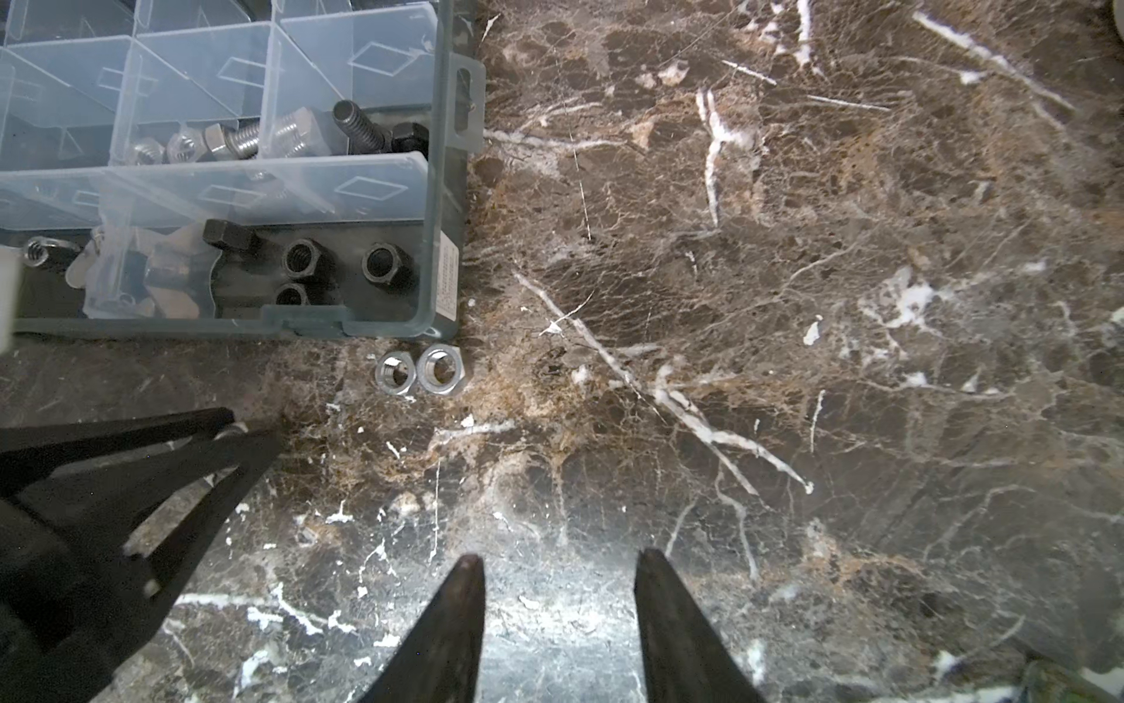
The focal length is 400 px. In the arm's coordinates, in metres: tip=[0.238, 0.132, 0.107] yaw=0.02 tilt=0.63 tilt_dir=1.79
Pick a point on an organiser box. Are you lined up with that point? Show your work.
Organiser box: pixel (439, 182)
Going straight down, the gripper lands at: (587, 492)
Gap right in the image ≈ -0.058 m
Gap up in the image ≈ 0.127 m
Image right, in the arm's axes = (cos(yaw), sin(yaw)) = (cos(0.02), sin(0.02)) = (1.000, 0.020)
Image up, in the arm's axes = (-sin(yaw), cos(yaw)) = (-0.020, 1.000)
Move = gap right * image right + gap up * image up = -0.058 * (1.000, 0.020) + 0.127 * (-0.020, 1.000) = (-0.061, 0.126) m
New position = tip + move = (0.238, 0.132) + (-0.061, 0.126) = (0.177, 0.258) m
Distance to move = sqrt((-0.061)^2 + 0.126^2) = 0.140 m
Lined up (within 0.02 m)? 0.140 >= 0.02, so no
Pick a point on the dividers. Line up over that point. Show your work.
Dividers: pixel (340, 176)
Going straight down, the gripper lands at: (587, 492)
Gap right in the image ≈ -0.104 m
Gap up in the image ≈ 0.132 m
Image right, in the arm's axes = (cos(yaw), sin(yaw)) = (cos(0.02), sin(0.02)) = (1.000, 0.020)
Image up, in the arm's axes = (-sin(yaw), cos(yaw)) = (-0.020, 1.000)
Move = gap right * image right + gap up * image up = -0.104 * (1.000, 0.020) + 0.132 * (-0.020, 1.000) = (-0.107, 0.130) m
New position = tip + move = (0.238, 0.132) + (-0.107, 0.130) = (0.131, 0.262) m
Distance to move = sqrt((-0.107)^2 + 0.130^2) = 0.168 m
Lined up before the move (within 0.02 m)? 0.168 >= 0.02, so no
